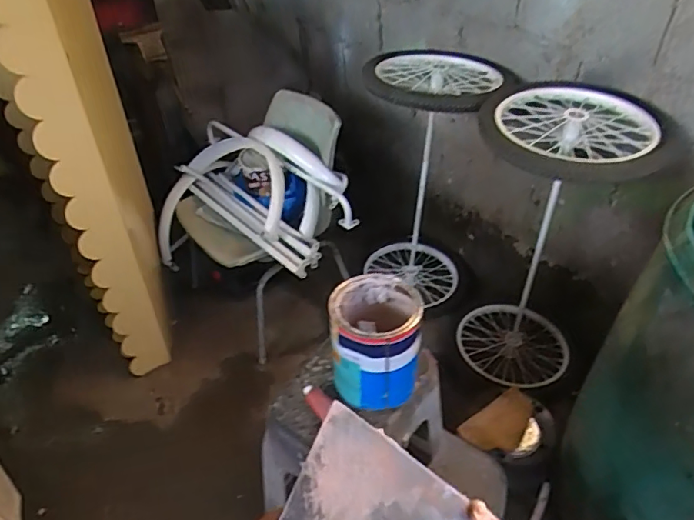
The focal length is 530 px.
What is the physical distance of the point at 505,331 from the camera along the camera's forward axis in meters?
1.793

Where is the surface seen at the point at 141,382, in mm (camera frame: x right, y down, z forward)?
(-688, 412, 1781)

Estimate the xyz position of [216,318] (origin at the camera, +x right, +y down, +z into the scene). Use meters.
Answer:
(-0.520, 0.231, 2.115)

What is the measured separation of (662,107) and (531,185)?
1.656 ft

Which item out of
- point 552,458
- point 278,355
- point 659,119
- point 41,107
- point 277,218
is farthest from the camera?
point 278,355

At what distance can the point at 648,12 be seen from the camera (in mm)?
1214

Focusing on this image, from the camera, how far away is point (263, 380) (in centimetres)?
177.7

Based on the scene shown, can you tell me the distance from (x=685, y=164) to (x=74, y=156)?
1.498 metres

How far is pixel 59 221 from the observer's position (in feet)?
7.348

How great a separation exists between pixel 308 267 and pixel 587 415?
2.736 feet

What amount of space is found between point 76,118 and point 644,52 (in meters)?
1.337

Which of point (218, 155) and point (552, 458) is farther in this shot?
point (218, 155)

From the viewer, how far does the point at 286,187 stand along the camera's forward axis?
5.703 ft

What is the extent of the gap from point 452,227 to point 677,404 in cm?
124.9

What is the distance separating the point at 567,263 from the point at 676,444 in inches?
33.50

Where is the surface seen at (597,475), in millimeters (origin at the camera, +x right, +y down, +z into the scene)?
(566, 488, 1200)

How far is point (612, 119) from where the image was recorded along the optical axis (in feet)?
4.246

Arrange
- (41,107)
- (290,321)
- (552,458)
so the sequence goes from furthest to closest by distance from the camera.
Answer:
(290,321)
(552,458)
(41,107)

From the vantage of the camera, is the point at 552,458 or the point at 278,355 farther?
the point at 278,355

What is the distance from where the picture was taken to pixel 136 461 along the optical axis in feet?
5.345

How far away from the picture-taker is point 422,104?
1.363 metres

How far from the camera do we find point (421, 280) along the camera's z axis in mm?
2110

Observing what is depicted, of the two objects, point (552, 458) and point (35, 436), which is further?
point (35, 436)
